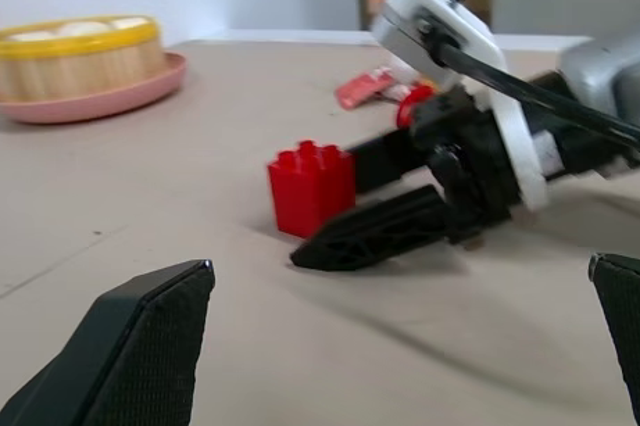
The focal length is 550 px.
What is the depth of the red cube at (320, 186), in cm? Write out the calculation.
Physical size ≈ 4.1 cm
Opposite edges: (270, 194), (354, 182)
Size in the image = √((354 - 270)² + (194 - 182)²) = 85 px
Distance = focal length · physical size / size in the image = 550 · 4.1 / 85 = 26.5 cm
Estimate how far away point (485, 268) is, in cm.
24.1
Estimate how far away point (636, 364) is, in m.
0.087
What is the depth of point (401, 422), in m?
0.172
